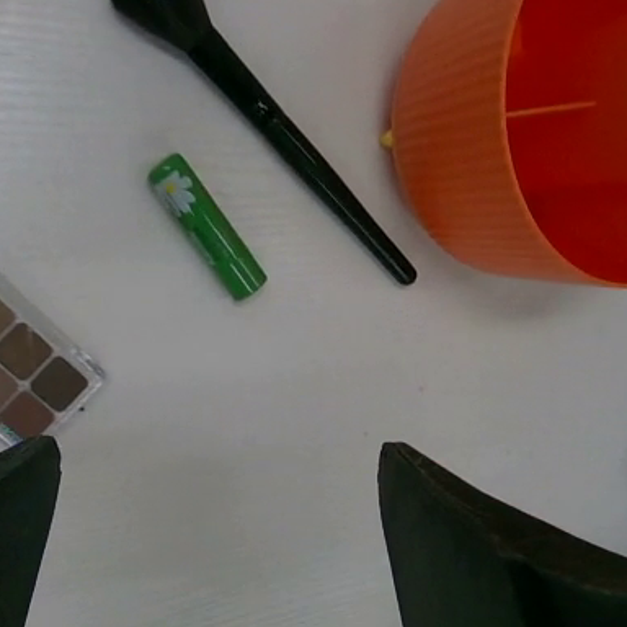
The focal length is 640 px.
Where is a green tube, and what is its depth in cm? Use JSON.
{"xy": [173, 180], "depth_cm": 26.5}
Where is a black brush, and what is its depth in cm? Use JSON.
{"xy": [167, 5], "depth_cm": 25.2}
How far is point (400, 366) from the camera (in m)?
0.336
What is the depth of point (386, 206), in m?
0.315
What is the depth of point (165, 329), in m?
0.291
